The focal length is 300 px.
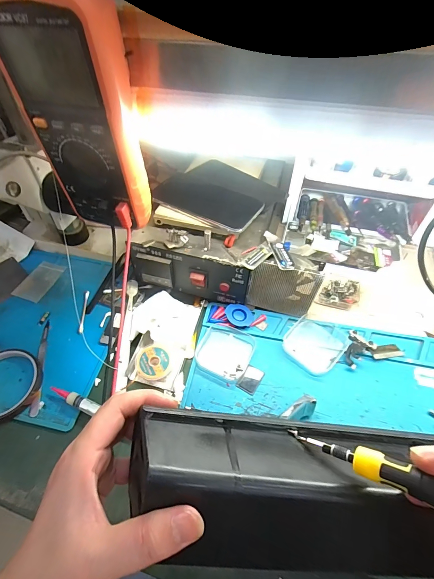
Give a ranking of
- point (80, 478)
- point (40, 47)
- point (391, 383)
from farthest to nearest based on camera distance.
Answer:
point (391, 383) > point (40, 47) > point (80, 478)

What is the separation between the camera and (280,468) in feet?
0.571

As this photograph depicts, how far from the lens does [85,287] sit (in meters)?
0.427

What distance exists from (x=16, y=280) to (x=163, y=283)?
0.239m

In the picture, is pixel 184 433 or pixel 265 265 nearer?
pixel 184 433

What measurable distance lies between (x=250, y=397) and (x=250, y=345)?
0.063m

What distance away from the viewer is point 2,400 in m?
0.328

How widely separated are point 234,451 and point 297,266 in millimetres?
226

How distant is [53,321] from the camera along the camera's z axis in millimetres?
395

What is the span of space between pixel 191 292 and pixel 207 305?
30 millimetres

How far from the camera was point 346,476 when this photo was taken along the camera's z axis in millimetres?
184

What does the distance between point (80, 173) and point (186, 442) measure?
0.252 metres

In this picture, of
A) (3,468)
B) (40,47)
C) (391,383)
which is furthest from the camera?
(391,383)

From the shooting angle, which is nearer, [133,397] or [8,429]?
[133,397]

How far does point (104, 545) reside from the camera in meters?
0.142

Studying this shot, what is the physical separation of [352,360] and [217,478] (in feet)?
0.844

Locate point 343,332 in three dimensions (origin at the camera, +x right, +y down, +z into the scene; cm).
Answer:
(16.1, 5.7, 38.9)

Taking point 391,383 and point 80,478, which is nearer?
point 80,478

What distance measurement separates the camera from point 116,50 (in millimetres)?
209

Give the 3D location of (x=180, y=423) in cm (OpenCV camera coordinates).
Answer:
(-2.5, 9.2, 19.7)

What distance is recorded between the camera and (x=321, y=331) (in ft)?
1.271

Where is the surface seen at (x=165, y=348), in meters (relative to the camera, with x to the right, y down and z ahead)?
(-0.064, 0.074, 0.361)

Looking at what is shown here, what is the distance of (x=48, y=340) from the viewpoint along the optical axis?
0.377m
